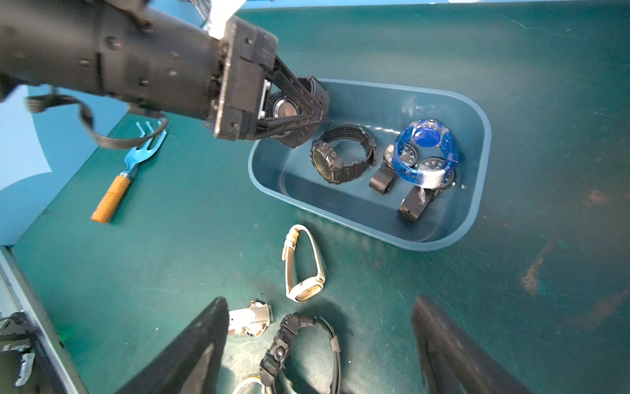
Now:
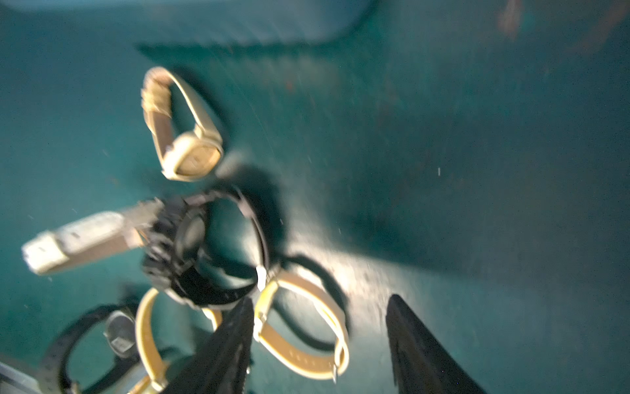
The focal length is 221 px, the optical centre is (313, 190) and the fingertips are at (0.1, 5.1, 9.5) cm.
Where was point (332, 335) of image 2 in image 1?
out of view
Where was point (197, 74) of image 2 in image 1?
[318, 231]
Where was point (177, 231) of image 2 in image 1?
[291, 344]
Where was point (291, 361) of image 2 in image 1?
out of view
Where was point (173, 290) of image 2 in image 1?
[270, 389]
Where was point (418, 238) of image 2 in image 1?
out of view
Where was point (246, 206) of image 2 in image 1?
[335, 343]
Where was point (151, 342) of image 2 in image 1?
out of view
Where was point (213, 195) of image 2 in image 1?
[316, 325]
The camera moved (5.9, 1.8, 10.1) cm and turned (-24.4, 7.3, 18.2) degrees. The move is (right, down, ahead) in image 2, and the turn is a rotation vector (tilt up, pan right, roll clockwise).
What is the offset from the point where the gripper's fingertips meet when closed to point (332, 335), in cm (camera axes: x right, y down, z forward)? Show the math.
Same point in image 1: out of view, so can't triangulate
Estimated depth: about 15.8 cm
Right of the camera: about 1.3 cm
Down from the camera: about 9.7 cm
Offset = (right, down, depth) - fingertips = (1.3, 9.7, 15.8) - (0.1, 5.1, 9.5) = (1.2, 4.6, 6.3) cm
Between the fingers? no
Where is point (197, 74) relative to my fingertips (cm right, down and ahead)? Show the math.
Same point in image 1: (318, 231)
Lens distortion: small
Without the rotation = (318, 231) rotated by (24.4, -7.3, -18.2) degrees = (287, 138)
Shift in x = 287 - 197 = 90 px
Pixels from centre = 287 - 313 = -26 px
Depth = (focal length * move right - pixels from centre * move ahead) / shift = (221 * 5.9 - (-26) * 10.1) / 90 = (1303.9 - (-262.6)) / 90 = 1566.5 / 90 = 17.4 cm
Right of the camera: about -9.2 cm
Down from the camera: about -8.5 cm
Offset = (right, down, depth) - fingertips = (-9.2, -8.5, 17.4) - (0.1, 5.1, 9.5) = (-9.3, -13.6, 7.9) cm
Between the fingers? no
